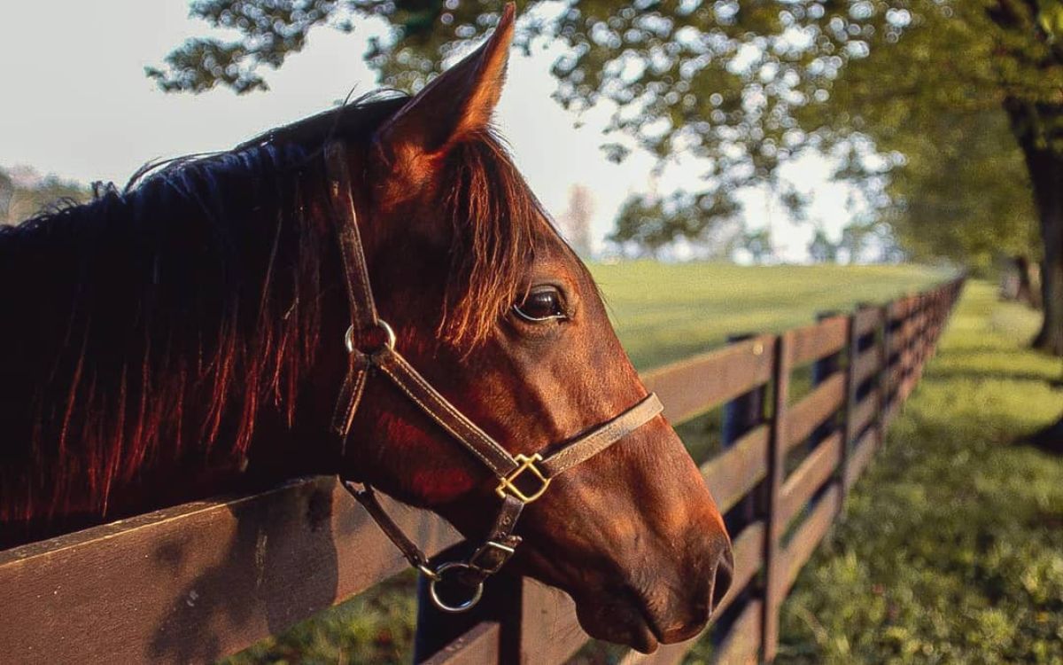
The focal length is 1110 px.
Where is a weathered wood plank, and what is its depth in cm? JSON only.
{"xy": [711, 377], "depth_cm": 266.1}
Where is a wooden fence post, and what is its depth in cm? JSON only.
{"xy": [734, 431], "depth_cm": 311.8}
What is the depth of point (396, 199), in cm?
167.9
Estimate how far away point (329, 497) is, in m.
1.71
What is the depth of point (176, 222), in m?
1.66
